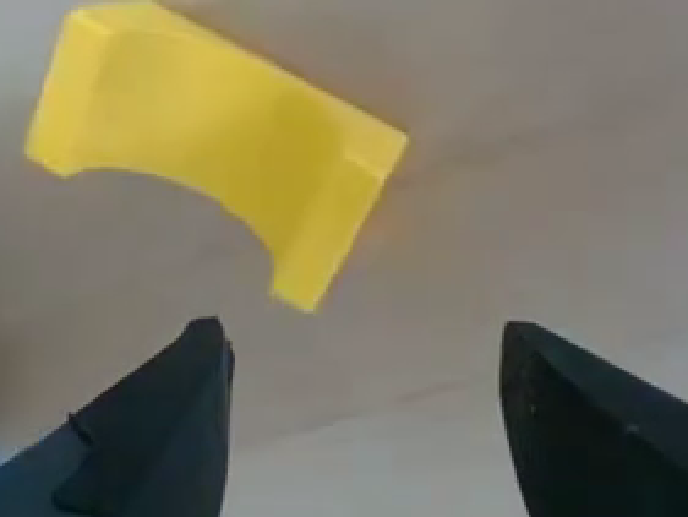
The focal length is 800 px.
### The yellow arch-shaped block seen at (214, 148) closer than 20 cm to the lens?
yes

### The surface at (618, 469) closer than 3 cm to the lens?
no

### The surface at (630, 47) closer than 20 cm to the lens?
yes

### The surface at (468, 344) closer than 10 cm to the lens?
no

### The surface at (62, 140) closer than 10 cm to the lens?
no

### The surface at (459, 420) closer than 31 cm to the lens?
yes

